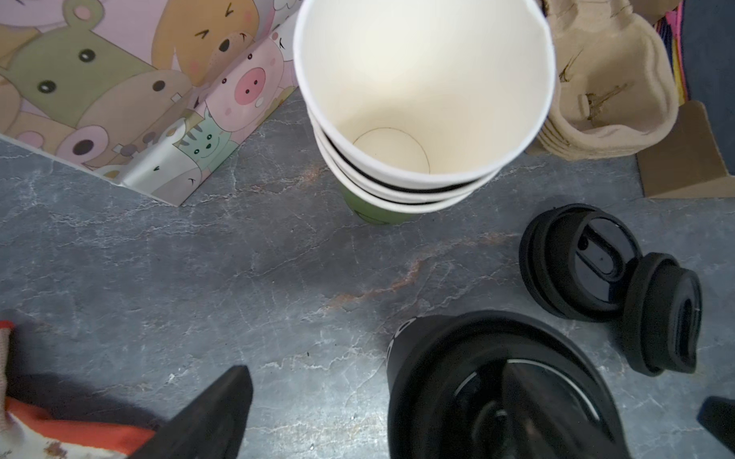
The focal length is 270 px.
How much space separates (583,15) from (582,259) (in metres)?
0.173

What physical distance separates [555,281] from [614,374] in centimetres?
10.2

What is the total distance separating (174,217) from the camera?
0.701ft

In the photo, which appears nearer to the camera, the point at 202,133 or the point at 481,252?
the point at 202,133

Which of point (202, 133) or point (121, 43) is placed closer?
point (121, 43)

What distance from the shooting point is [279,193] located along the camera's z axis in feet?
0.734

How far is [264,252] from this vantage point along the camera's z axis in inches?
8.48

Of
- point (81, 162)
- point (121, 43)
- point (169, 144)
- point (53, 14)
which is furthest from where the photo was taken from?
point (169, 144)

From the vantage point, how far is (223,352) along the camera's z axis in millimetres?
202

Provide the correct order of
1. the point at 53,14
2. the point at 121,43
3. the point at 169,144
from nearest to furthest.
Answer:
the point at 53,14, the point at 121,43, the point at 169,144

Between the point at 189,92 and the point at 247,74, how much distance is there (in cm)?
4.7

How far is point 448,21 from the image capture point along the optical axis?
0.110 meters

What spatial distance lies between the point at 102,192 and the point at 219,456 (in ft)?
0.749

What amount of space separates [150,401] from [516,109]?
0.277 meters

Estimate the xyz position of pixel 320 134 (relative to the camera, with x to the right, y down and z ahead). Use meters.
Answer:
(-0.017, -0.032, 0.098)

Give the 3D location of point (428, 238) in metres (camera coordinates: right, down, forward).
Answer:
(0.052, 0.007, 0.228)

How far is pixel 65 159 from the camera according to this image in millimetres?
126

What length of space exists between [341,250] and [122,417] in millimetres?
187

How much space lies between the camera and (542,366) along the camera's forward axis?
0.295ft

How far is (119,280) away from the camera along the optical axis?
0.203 m

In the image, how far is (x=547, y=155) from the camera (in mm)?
249

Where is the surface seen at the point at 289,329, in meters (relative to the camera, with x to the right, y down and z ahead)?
(-0.060, 0.072, 0.208)
